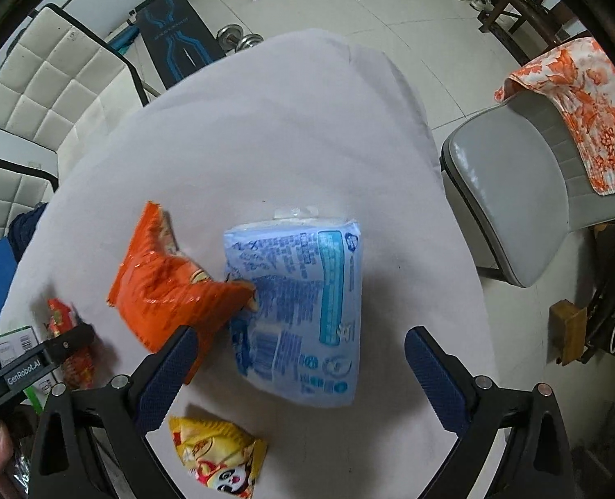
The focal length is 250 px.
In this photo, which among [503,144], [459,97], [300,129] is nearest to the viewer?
[300,129]

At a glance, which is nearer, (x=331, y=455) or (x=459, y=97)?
(x=331, y=455)

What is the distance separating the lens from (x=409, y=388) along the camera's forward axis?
0.14 meters

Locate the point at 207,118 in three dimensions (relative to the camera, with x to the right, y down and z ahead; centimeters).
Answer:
(-6.4, -8.4, 13.6)

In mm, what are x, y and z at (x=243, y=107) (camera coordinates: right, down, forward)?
(-40, -89, 135)

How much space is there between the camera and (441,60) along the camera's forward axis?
2.552 feet

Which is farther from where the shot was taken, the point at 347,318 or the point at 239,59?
the point at 239,59

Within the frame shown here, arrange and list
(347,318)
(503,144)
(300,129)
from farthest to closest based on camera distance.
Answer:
(503,144) > (300,129) > (347,318)

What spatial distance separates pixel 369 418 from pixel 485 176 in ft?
1.62

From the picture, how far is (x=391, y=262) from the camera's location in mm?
136

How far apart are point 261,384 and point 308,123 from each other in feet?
0.49

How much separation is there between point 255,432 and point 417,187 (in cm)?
19.9

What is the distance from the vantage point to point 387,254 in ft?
0.44

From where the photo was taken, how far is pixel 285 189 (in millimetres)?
136

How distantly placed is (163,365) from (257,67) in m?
0.18

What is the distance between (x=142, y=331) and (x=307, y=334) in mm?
84

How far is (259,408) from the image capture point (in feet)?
0.47

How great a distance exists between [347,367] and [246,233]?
0.254ft

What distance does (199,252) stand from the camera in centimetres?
14.0

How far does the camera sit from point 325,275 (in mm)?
103

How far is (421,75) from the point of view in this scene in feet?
2.58

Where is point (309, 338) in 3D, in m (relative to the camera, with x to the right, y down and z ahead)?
(0.001, 0.040, 0.109)

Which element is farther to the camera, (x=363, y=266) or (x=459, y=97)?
(x=459, y=97)
